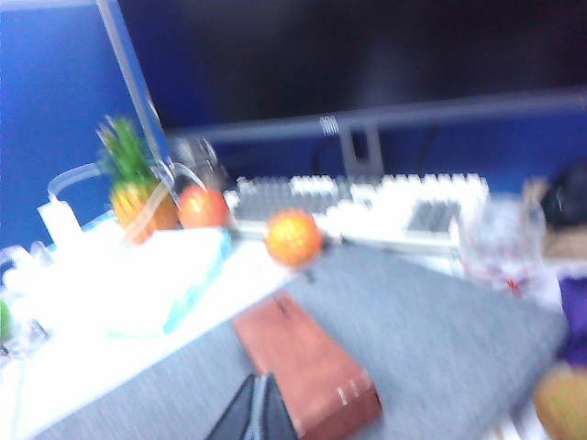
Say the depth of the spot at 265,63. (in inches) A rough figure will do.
22 inches.
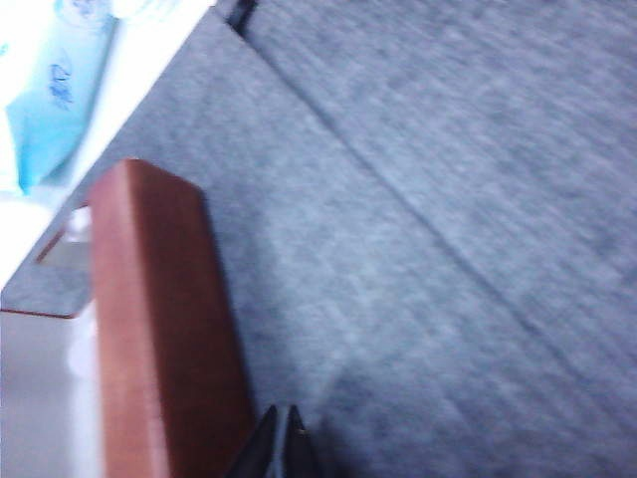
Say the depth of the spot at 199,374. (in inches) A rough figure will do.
5 inches.
